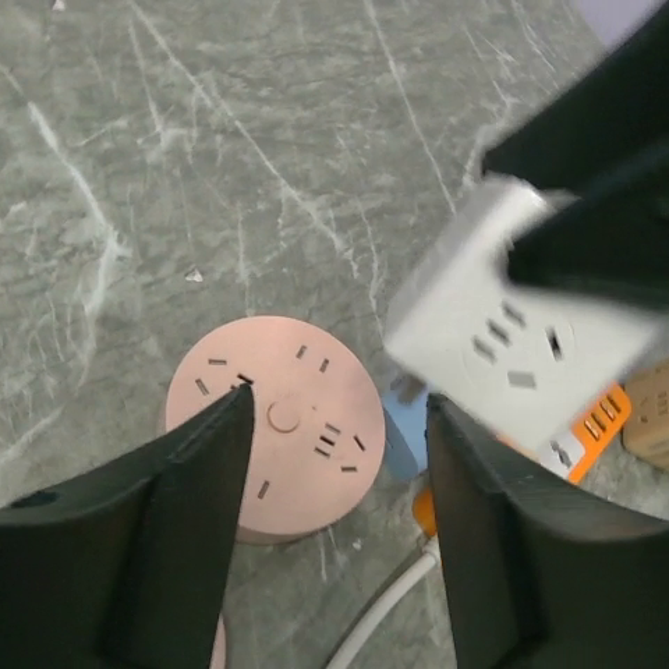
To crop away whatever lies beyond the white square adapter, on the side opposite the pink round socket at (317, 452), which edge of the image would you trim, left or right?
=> right
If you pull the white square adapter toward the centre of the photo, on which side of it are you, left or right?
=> left
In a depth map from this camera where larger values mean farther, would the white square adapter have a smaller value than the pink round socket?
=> yes
